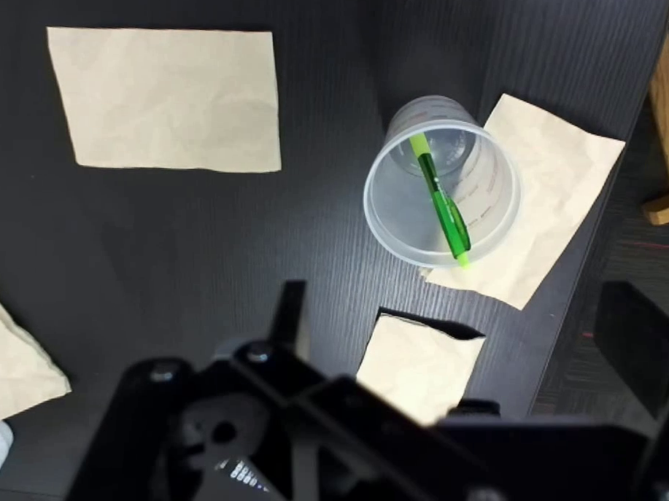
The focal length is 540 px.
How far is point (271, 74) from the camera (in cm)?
39.0
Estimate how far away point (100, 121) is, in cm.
41.6
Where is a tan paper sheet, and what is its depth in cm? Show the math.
Pixel: (168, 91)
Endpoints: (61, 96), (277, 102)
Span in pixels = sqrt((277 - 61)**2 + (102 - 96)**2) = 216 px
Physical span ~ 16.7 cm
Depth = focal length * physical span / span in pixels = 540 * 16.7 / 216 = 41.8 cm
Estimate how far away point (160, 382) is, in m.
0.103
